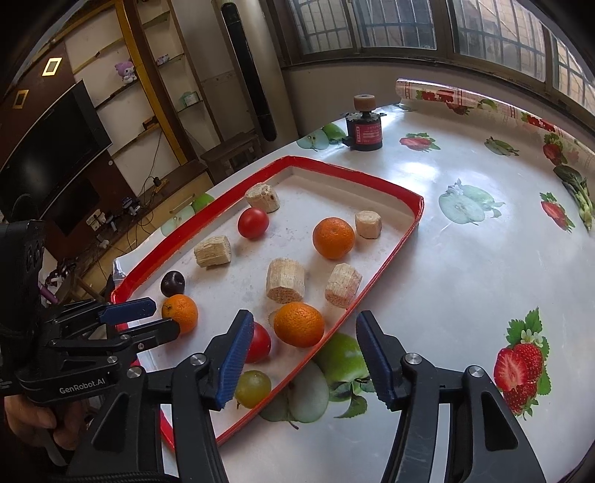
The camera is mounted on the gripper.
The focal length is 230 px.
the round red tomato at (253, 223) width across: 0.032 m.
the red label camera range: 0.313 m.
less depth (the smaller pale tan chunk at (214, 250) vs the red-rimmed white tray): The smaller pale tan chunk.
